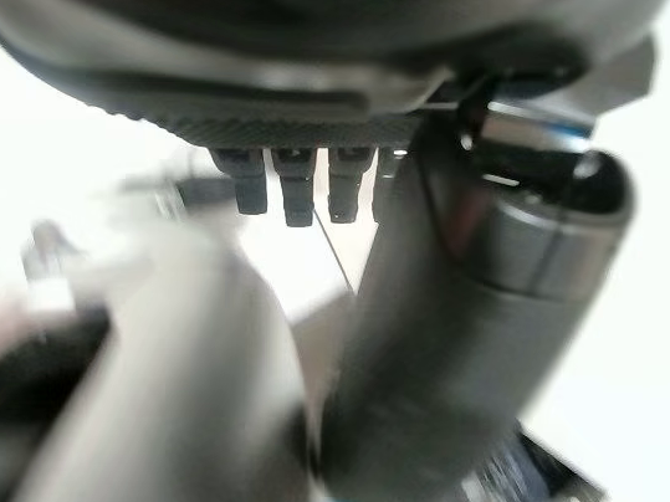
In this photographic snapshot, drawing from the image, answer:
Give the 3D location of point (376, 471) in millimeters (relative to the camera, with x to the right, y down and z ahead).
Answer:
(8, 46, 78)

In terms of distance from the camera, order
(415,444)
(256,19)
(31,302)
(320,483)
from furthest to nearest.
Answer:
1. (31,302)
2. (320,483)
3. (415,444)
4. (256,19)

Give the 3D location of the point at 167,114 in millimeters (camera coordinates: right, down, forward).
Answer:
(-28, -23, 64)

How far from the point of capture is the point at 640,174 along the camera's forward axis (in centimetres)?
16.4

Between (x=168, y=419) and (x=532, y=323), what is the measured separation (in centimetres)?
7.5

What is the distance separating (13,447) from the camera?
0.208 feet

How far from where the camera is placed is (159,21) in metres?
0.046

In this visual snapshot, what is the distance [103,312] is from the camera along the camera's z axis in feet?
0.296

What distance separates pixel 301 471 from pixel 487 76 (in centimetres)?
9.8

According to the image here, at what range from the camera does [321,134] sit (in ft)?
0.239

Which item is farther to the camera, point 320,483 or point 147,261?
point 147,261

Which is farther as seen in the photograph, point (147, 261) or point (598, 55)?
point (147, 261)

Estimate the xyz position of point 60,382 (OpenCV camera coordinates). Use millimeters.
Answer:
(-51, 24, 71)

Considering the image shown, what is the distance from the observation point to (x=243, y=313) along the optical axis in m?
0.112

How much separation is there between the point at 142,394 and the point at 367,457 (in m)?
0.048

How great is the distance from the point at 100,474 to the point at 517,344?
0.271 ft

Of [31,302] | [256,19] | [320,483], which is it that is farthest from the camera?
[31,302]

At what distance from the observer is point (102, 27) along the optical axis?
0.155ft

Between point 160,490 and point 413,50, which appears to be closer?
point 413,50

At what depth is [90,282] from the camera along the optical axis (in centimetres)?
13.7

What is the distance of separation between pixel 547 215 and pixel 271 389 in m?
0.085

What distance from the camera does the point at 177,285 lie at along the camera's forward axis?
0.362ft
